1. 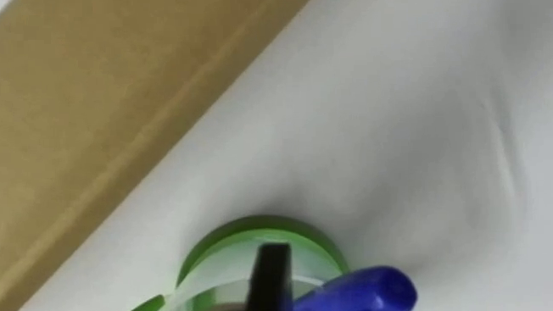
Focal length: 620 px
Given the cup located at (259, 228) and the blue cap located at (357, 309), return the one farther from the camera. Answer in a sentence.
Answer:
My answer is the cup.
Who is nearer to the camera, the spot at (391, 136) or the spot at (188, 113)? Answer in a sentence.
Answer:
The spot at (188, 113) is nearer.
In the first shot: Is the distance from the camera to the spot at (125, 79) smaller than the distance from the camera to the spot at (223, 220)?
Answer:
yes
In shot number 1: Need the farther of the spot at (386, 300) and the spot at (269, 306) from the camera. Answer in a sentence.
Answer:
The farther one is the spot at (386, 300).
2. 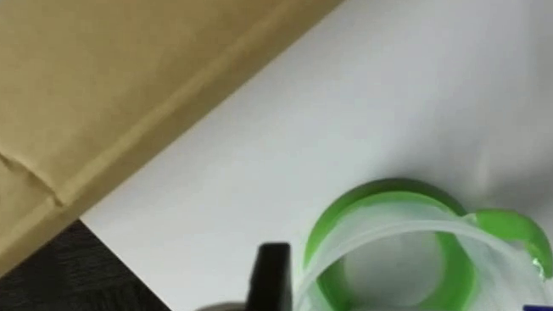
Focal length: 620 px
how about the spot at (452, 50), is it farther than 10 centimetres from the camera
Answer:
yes
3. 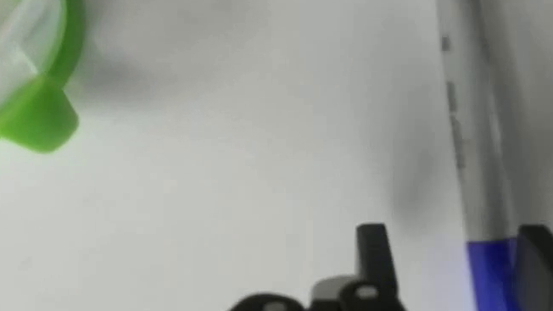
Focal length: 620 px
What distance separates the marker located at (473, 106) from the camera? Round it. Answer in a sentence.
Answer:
It's about 19 centimetres away.
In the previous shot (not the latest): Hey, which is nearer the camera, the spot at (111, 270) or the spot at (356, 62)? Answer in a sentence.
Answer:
It looks like the spot at (356, 62) is nearer.
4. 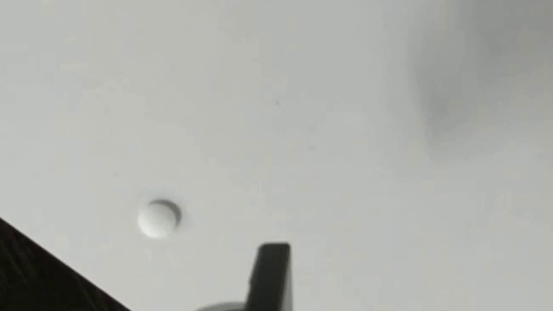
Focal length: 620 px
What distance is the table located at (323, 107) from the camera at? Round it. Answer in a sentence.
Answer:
That's 20 centimetres.
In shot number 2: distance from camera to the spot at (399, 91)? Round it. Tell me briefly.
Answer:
Approximately 24 centimetres.
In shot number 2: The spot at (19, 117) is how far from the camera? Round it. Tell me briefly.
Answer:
17 centimetres or so.
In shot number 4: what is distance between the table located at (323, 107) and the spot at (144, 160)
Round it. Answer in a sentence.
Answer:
That's roughly 6 centimetres.
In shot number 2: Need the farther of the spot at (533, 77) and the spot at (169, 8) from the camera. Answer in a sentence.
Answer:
I'd go with the spot at (533, 77).
